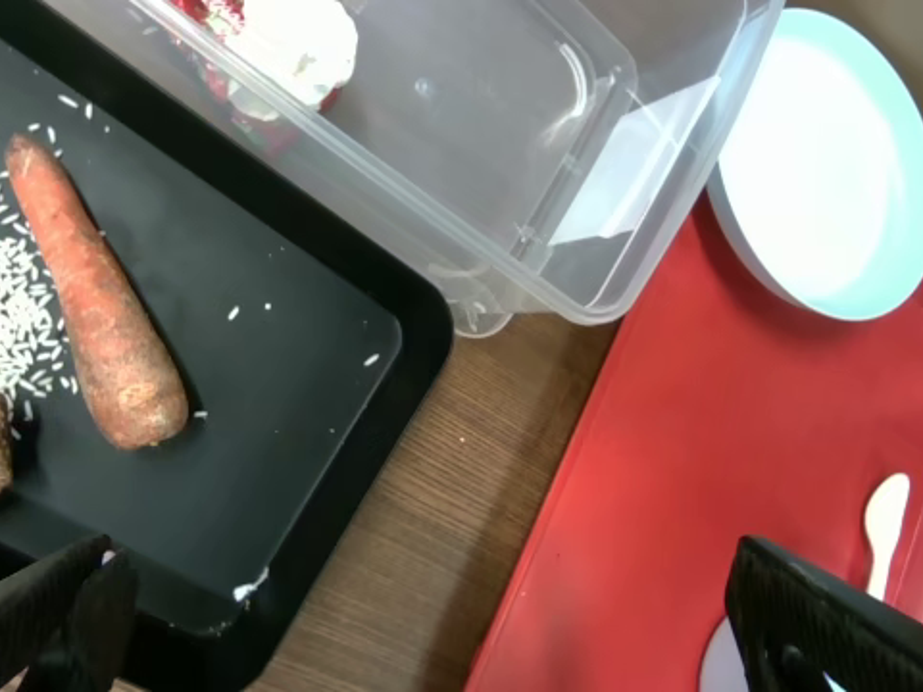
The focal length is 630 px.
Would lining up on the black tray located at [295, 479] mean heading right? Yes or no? No
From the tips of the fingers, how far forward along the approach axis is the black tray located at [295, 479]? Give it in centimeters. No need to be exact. 16 centimeters
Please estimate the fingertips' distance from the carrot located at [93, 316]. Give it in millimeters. 187 millimeters
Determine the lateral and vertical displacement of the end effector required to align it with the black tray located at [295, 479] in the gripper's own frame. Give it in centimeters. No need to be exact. Left 6 centimeters / down 10 centimeters
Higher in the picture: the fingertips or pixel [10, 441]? Pixel [10, 441]
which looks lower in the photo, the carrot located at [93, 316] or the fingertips The fingertips
